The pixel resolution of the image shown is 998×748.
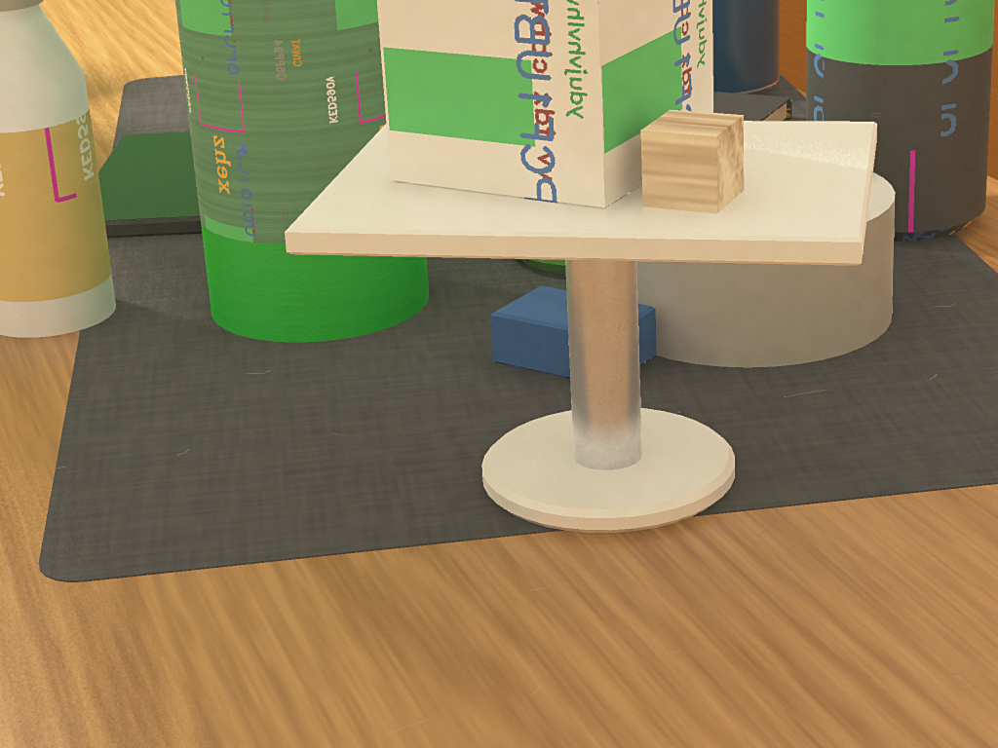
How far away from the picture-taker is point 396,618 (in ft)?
1.85

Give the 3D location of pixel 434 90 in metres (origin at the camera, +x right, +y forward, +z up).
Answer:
(-0.019, 0.582, 0.083)

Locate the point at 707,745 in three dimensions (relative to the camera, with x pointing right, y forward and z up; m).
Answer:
(0.052, 0.498, -0.093)

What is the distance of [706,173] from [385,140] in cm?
13.2

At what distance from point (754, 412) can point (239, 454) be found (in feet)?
0.58

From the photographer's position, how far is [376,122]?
744 millimetres

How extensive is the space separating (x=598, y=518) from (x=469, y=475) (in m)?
0.06

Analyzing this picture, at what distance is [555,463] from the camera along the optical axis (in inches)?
24.98

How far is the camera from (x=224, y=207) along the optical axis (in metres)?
0.76

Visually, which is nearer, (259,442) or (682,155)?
(682,155)

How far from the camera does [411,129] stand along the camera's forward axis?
0.59 metres

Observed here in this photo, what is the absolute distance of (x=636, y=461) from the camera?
63.2 centimetres

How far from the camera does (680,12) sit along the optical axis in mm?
589

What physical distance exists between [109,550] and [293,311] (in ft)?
0.57

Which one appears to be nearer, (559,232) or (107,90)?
(559,232)

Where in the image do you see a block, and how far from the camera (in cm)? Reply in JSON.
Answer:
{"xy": [692, 161], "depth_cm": 55.6}

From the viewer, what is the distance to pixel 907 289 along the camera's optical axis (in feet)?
2.57

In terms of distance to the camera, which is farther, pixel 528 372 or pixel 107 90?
pixel 107 90
